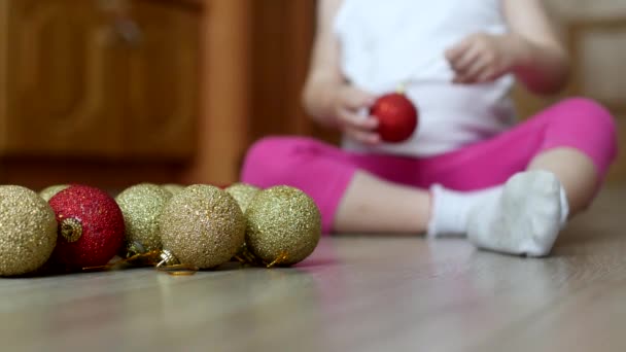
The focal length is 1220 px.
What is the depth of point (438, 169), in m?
1.415
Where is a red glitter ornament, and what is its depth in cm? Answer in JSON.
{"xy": [87, 226], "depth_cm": 92.0}
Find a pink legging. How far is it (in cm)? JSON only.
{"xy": [439, 169], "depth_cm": 141.4}
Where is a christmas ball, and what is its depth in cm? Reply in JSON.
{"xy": [202, 226], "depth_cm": 90.2}
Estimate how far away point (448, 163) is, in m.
1.409
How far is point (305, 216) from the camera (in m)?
0.943
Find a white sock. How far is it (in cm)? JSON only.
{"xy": [521, 215], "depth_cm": 102.2}
